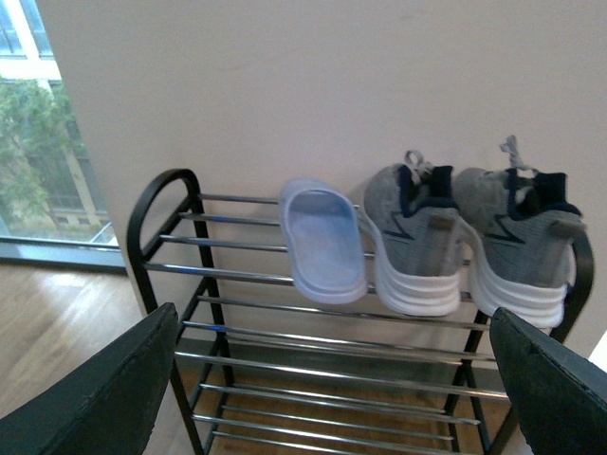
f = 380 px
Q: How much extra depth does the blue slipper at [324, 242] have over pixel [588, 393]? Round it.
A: ~37 cm.
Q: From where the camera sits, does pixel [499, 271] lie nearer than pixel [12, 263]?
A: Yes.
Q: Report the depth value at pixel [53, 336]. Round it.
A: ~117 cm.
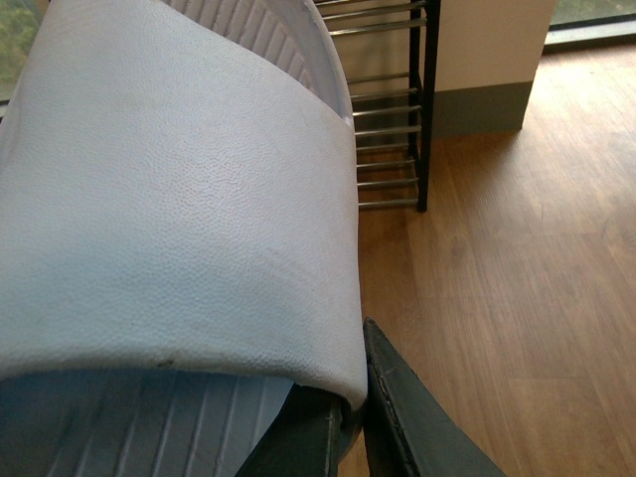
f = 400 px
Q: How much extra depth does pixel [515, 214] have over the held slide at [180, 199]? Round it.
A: ~66 cm.
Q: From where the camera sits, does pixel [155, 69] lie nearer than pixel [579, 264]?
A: Yes.
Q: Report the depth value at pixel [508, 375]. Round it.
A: ~54 cm.
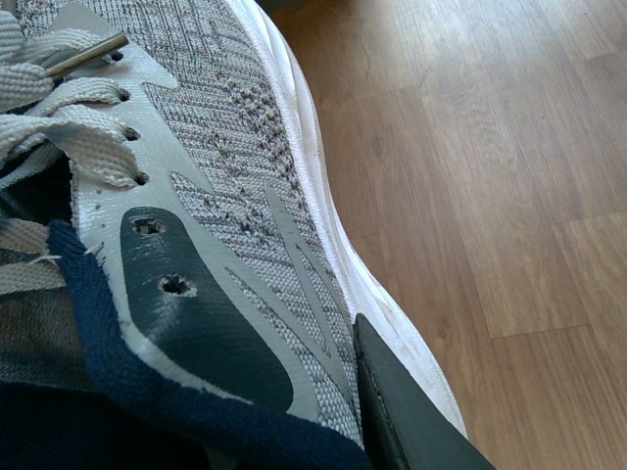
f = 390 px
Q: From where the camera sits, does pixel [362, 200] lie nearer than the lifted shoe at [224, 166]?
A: No.
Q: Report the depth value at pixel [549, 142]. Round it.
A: ~54 cm.
